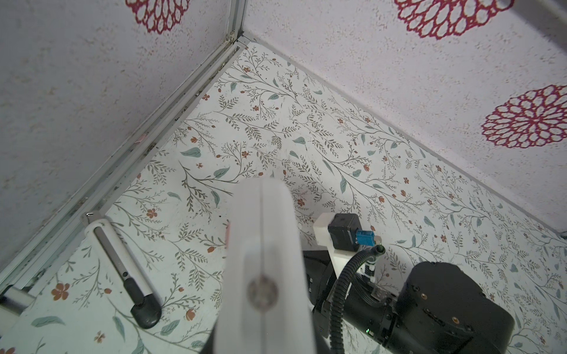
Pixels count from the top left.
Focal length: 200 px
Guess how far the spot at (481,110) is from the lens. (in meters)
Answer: Maybe 0.49 m.
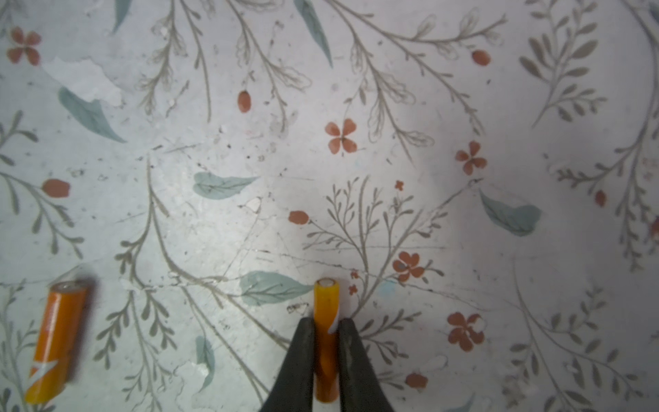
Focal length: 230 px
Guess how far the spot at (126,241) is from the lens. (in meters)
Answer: Maybe 0.10 m.
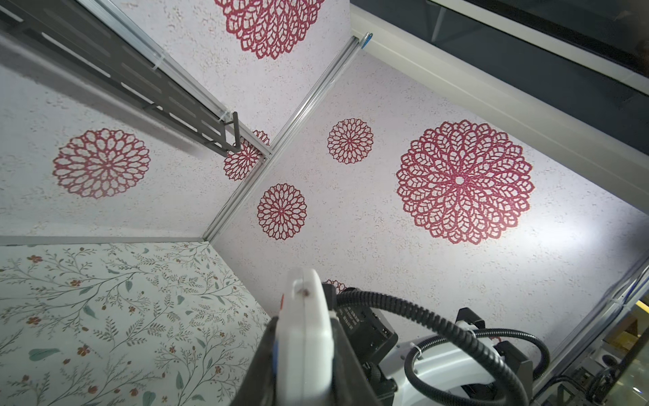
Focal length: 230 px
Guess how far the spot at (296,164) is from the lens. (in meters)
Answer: Maybe 0.90 m.
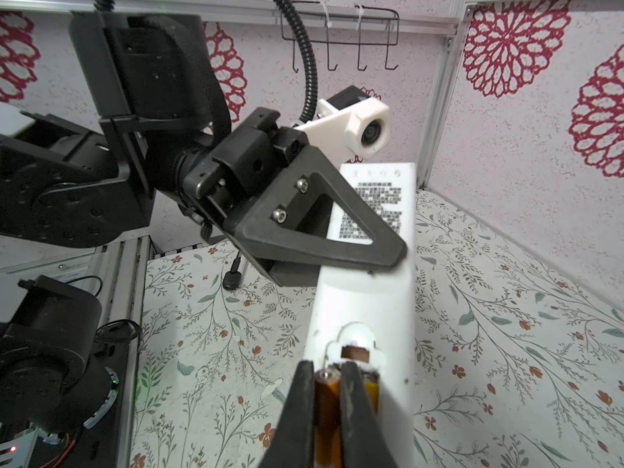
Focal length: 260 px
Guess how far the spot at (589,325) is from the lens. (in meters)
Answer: Maybe 0.39 m.
